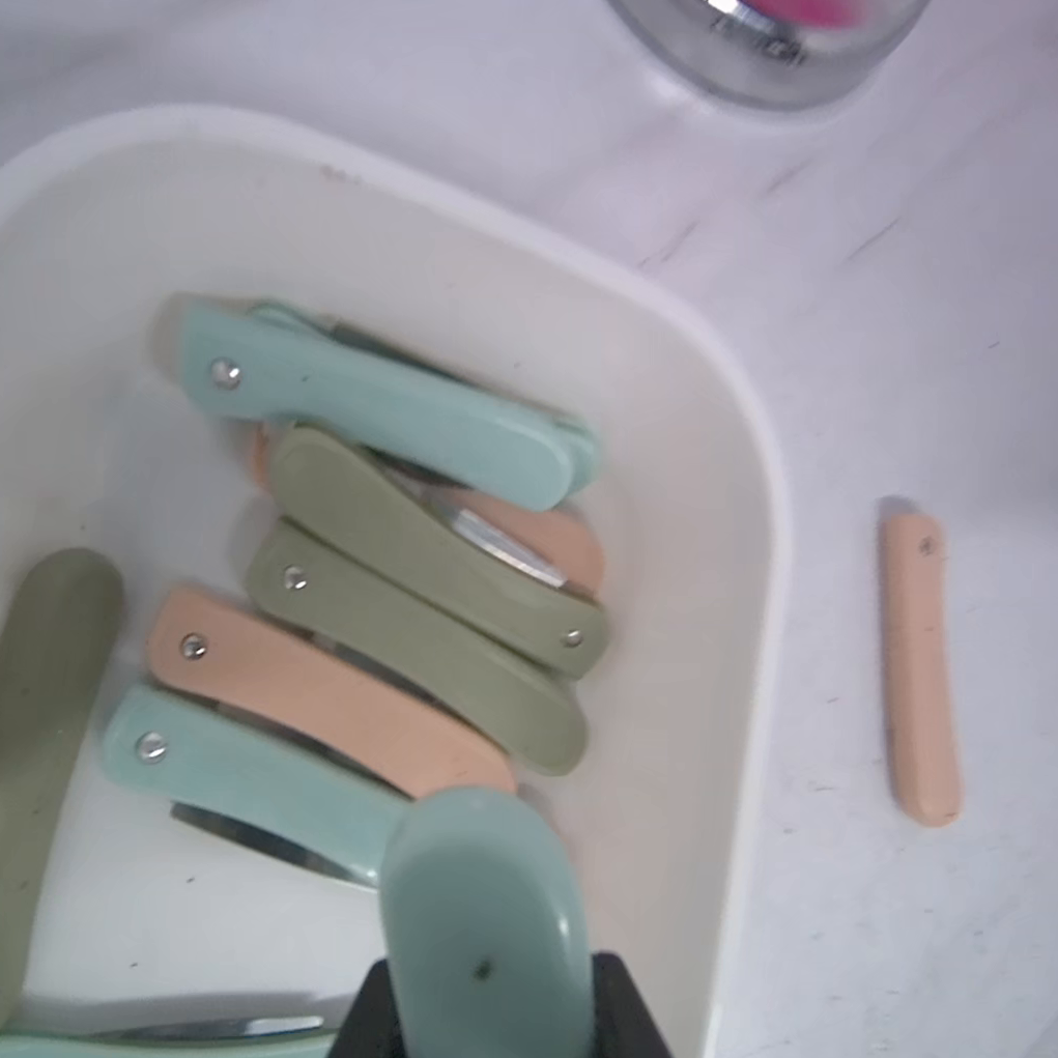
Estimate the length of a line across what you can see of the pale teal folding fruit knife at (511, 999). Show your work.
Real span ≈ 2.0 cm
Edge pixels: (398, 1015), (593, 989)
Span in the image = sqrt((593 - 398)^2 + (1015 - 989)^2) = 197 px
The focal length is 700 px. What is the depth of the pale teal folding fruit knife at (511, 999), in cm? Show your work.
Distance = focal length * real span / span in the image = 700 * 2.0 / 197 = 7.1 cm
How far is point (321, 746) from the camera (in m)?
0.173
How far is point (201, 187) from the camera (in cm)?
12.9
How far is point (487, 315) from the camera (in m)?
0.163
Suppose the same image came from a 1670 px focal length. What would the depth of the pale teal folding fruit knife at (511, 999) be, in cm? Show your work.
Distance = focal length * real span / span in the image = 1670 * 2.0 / 197 = 17.0 cm
